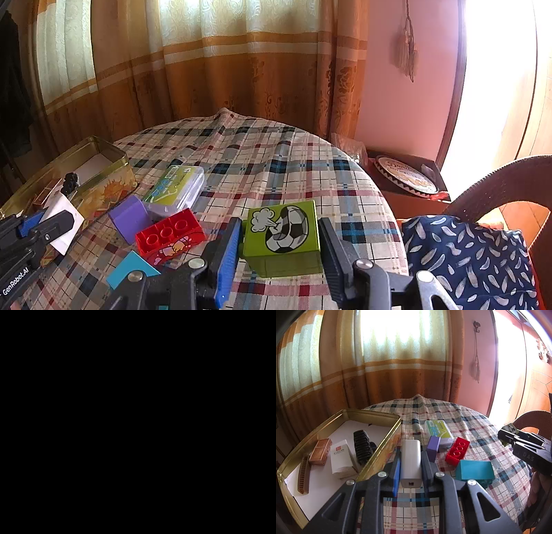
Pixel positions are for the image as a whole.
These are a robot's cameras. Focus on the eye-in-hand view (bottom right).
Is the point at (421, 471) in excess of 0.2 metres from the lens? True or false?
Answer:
False.
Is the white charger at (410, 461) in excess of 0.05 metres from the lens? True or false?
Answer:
True.
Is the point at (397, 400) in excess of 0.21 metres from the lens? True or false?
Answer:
True.
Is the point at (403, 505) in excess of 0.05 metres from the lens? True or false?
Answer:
True.
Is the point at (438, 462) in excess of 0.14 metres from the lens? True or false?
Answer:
True.
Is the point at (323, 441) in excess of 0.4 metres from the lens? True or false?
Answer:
False.
